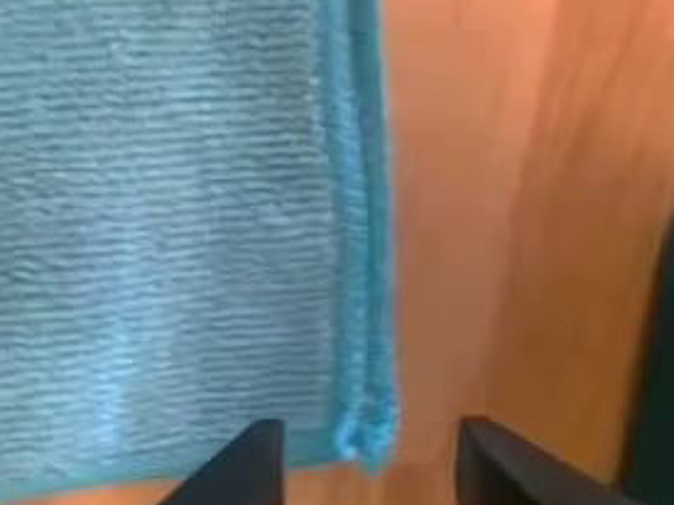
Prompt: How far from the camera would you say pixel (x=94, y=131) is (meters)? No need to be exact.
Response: Roughly 0.14 meters.

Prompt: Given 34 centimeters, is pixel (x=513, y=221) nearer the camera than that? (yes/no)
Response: yes

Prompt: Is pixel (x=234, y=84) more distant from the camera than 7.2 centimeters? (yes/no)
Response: yes

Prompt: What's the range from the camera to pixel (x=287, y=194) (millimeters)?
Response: Close to 146 millimeters.

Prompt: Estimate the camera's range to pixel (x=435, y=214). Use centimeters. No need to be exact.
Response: Pixel (x=435, y=214) sits about 15 centimeters away.

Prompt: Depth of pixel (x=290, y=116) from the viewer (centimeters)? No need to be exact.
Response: Maybe 14 centimeters.

